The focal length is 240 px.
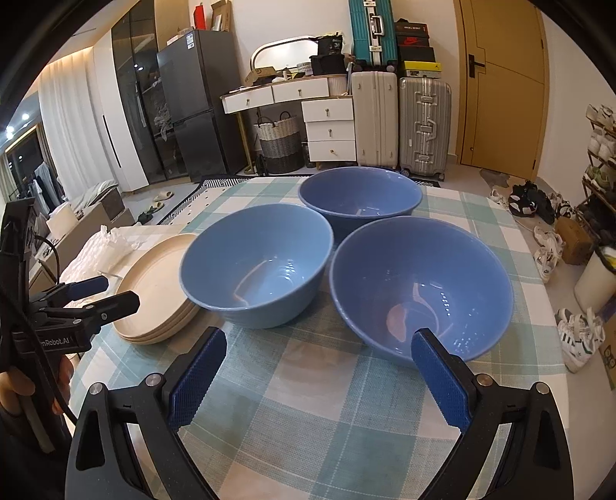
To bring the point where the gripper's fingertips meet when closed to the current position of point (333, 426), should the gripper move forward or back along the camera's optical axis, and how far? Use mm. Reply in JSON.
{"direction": "forward", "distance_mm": 60}

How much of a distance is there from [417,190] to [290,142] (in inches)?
70.52

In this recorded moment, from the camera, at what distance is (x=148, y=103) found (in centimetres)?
160.7

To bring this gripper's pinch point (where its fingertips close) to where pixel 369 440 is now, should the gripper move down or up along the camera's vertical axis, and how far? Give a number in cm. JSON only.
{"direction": "down", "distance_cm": 12.9}

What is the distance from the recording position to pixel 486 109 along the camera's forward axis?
1392 mm

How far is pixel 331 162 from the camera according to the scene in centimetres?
184.4

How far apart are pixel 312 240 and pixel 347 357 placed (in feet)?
0.486

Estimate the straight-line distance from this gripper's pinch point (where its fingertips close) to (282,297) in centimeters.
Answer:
7.4

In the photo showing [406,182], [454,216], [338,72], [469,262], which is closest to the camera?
[469,262]

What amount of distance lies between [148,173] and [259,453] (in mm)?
3333

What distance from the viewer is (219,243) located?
306mm

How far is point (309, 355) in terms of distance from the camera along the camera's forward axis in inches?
9.88

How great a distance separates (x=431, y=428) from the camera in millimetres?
170

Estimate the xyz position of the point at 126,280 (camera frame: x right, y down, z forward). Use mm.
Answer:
(-359, 28, 333)

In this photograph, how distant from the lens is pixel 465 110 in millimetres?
1500

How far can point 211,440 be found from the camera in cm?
17.9

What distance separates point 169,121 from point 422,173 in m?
2.496

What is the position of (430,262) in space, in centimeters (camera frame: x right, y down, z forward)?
(14.1, -0.3, 27.2)

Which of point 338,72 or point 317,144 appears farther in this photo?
point 317,144

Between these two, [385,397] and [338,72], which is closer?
[385,397]

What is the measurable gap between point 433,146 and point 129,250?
188.0cm

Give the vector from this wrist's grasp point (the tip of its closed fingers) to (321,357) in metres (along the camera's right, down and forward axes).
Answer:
(0.003, 0.065, 0.119)

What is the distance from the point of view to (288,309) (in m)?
0.226

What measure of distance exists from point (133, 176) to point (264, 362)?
3.533 metres

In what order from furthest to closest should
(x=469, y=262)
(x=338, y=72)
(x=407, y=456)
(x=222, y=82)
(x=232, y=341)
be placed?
1. (x=222, y=82)
2. (x=338, y=72)
3. (x=232, y=341)
4. (x=469, y=262)
5. (x=407, y=456)

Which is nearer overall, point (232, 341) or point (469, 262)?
point (469, 262)

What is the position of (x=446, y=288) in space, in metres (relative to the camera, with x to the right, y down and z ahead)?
(0.159, 0.029, 0.260)
